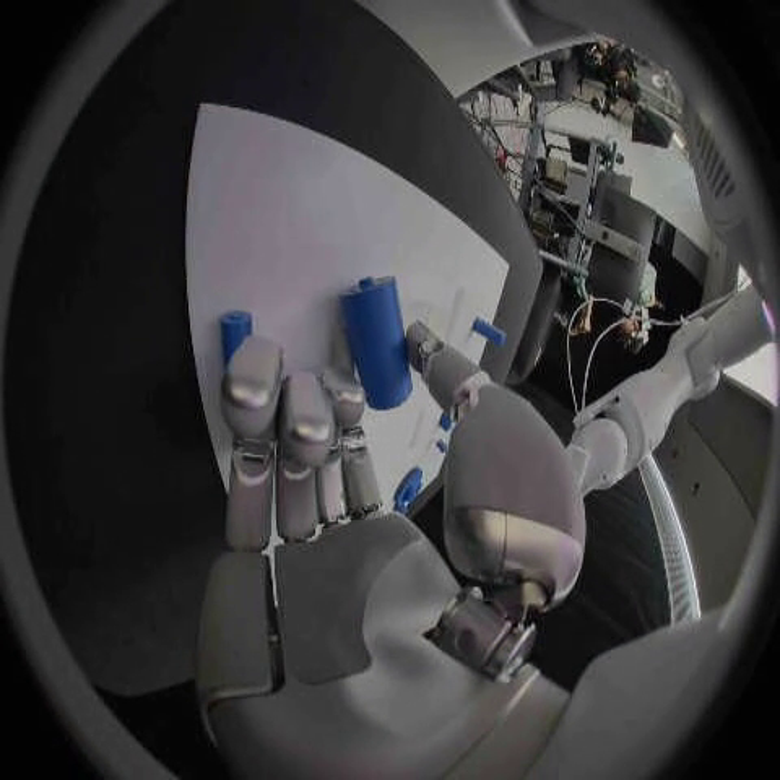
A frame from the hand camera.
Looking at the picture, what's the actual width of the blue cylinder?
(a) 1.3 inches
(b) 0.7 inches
a
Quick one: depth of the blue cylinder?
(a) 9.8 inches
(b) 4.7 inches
b
